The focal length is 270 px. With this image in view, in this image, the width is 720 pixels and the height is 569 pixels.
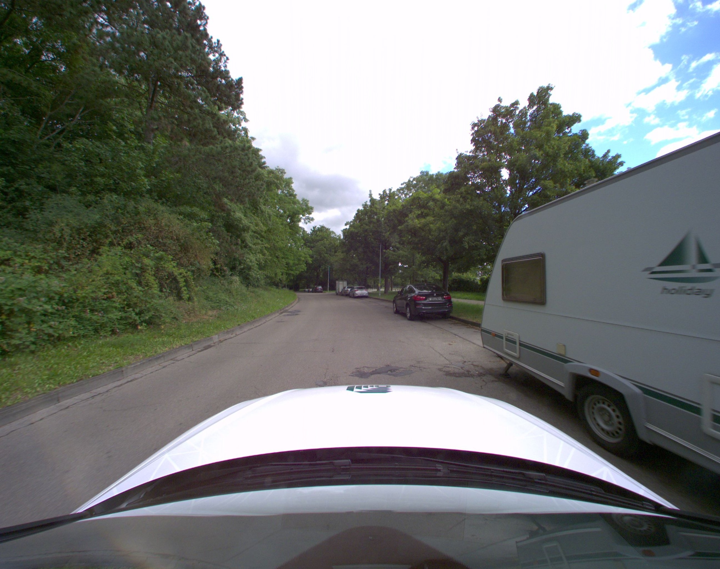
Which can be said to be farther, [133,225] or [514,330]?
[133,225]

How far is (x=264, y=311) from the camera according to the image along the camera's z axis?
13956 millimetres

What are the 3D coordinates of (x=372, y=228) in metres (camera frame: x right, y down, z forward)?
(0.89, -5.96, 29.87)

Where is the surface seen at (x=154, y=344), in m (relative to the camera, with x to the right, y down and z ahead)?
(-4.75, 1.36, 6.06)

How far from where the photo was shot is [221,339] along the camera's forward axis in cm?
805

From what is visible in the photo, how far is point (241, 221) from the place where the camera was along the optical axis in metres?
15.9

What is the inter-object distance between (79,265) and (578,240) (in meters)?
10.2

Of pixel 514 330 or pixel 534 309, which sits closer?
pixel 534 309

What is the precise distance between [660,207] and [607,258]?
541 mm

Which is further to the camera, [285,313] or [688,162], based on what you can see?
[285,313]

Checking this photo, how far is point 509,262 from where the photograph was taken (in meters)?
4.04

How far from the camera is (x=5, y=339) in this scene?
4.27 metres

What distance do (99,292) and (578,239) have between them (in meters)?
8.29

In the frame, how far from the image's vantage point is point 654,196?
2016 millimetres

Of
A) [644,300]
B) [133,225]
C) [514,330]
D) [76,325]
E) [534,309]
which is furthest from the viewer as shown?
[133,225]

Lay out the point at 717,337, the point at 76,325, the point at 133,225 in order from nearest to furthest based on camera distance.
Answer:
the point at 717,337
the point at 76,325
the point at 133,225

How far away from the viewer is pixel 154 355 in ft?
18.0

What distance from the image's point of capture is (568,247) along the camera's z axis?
2843 millimetres

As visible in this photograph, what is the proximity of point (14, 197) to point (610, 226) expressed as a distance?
14657mm

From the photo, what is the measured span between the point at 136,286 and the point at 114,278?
525 millimetres

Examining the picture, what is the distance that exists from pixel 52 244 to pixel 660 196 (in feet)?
35.8

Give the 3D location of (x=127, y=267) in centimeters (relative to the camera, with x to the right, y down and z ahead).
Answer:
(-611, -38, 693)

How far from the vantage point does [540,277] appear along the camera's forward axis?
3209 millimetres
